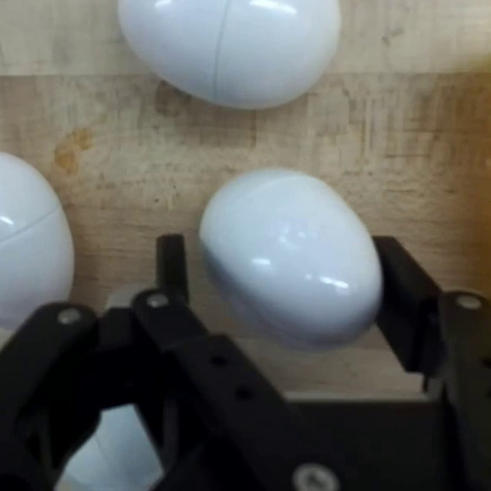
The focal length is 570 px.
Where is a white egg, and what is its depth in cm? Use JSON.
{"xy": [293, 266], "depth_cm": 14.4}
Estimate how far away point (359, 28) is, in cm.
17.5
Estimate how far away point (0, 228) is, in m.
0.17
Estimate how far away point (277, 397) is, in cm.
8.8
